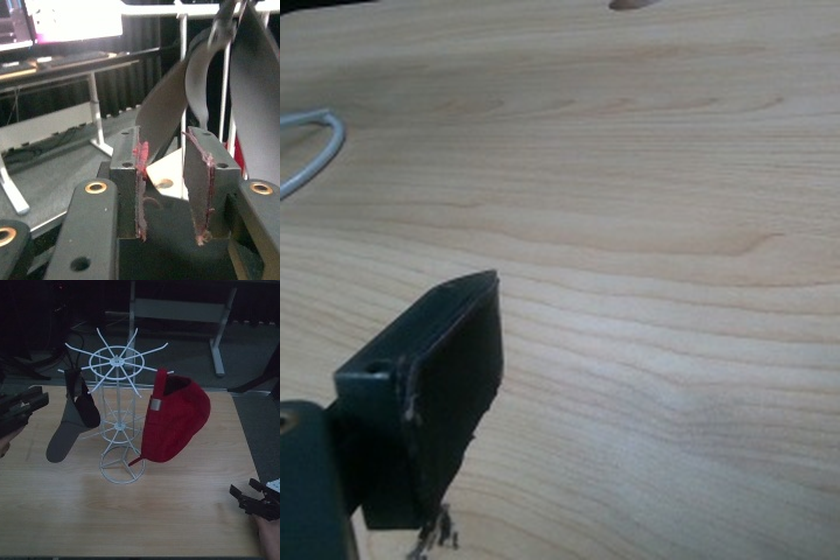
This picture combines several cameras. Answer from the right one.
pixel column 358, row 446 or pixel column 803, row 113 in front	pixel column 358, row 446
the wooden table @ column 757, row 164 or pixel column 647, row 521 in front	pixel column 647, row 521
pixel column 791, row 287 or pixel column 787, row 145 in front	pixel column 791, row 287
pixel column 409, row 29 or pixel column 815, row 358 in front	pixel column 815, row 358
